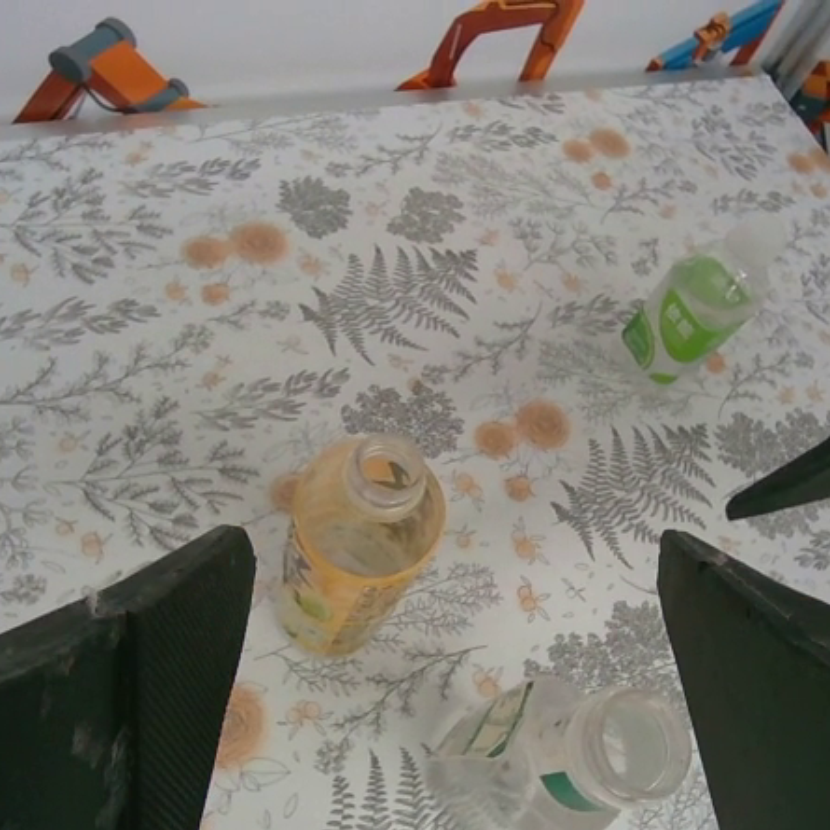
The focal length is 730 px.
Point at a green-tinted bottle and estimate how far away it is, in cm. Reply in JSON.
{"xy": [691, 312], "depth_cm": 49.3}
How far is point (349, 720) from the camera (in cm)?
41.8
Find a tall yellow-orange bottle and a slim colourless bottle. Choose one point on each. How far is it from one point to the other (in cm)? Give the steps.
Tall yellow-orange bottle: pixel (349, 541), depth ≈ 27.5 cm
Slim colourless bottle: pixel (556, 756), depth ≈ 27.4 cm
Offset across the image ≈ 11.2 cm
Depth offset = 27.5 − 27.4 = 0.1 cm
Straight-line distance = √(offset across the image² + depth offset²) = √(11.2² + 0.1²) = 11.2 cm
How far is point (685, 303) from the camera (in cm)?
49.4
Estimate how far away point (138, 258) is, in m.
0.517
